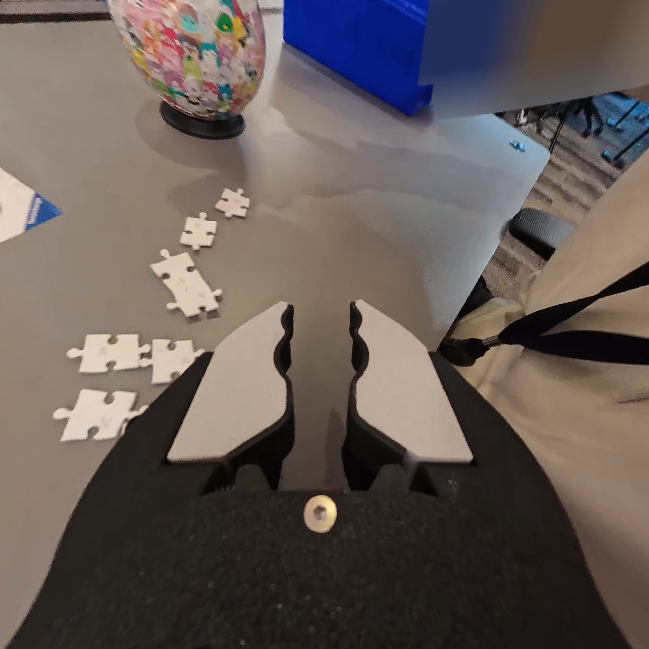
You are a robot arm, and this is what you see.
farther from camera (point (625, 603) vs point (159, 183))	point (159, 183)
point (151, 72)/point (453, 140) closer to camera	point (151, 72)
sensor-to-point (498, 289) distance (millimeters)	1378
point (603, 178) camera depth (millimeters)	2516
range to point (573, 397) (millimeters)	179
